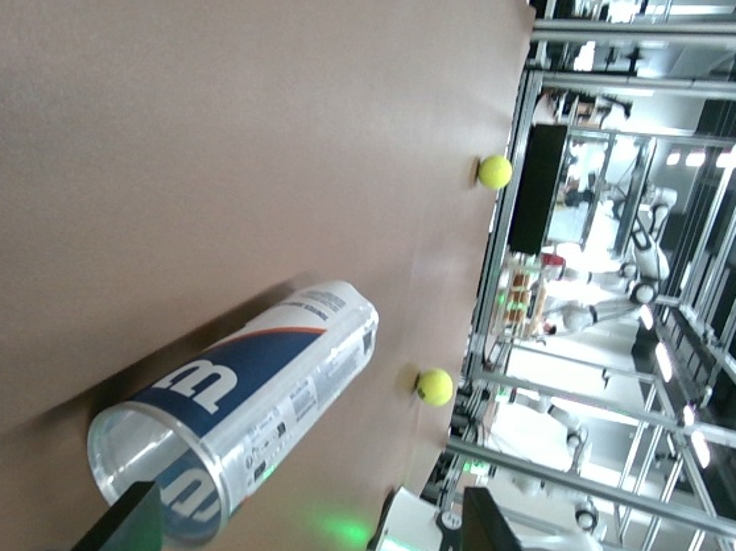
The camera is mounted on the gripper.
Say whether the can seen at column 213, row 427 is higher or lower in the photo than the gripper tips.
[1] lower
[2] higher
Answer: 2
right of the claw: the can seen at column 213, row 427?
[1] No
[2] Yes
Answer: 1
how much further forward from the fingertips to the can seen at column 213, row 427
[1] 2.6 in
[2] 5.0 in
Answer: 1
